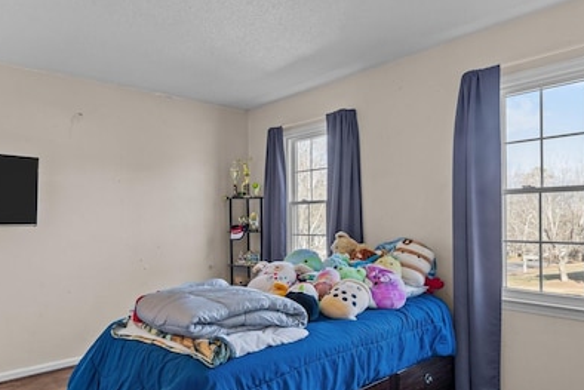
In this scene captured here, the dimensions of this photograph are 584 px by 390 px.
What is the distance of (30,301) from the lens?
3.36m

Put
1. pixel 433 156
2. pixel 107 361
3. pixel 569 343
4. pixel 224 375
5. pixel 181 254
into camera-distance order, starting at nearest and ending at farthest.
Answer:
pixel 224 375 < pixel 107 361 < pixel 569 343 < pixel 433 156 < pixel 181 254

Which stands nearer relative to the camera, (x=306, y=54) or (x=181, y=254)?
(x=306, y=54)

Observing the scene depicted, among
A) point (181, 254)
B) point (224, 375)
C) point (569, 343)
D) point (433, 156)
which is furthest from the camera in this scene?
point (181, 254)

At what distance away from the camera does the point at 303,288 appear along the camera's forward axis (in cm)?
241

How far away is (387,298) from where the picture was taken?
261 cm

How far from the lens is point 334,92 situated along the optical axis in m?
4.05

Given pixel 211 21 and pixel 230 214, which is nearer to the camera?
pixel 211 21

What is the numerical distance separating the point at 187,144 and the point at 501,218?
9.78 feet

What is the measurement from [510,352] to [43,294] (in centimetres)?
359

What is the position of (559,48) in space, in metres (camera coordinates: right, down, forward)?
(1.58, -0.86, 2.81)

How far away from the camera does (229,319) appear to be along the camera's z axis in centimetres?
182

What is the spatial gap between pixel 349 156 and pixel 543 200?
1.48m

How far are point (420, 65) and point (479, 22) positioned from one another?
508mm

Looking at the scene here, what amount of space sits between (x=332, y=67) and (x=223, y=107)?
155 centimetres

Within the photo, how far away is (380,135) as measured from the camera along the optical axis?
12.0 feet

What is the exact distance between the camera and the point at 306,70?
3762mm

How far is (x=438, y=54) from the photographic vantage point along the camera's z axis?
3.35 metres

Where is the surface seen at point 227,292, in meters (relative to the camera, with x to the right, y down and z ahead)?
(-0.31, 0.47, 1.99)

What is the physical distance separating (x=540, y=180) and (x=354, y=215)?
136 cm

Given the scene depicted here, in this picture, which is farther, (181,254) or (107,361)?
(181,254)

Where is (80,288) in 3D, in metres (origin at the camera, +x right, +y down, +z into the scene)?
(-1.89, 0.83, 3.65)

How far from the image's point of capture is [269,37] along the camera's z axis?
3119mm
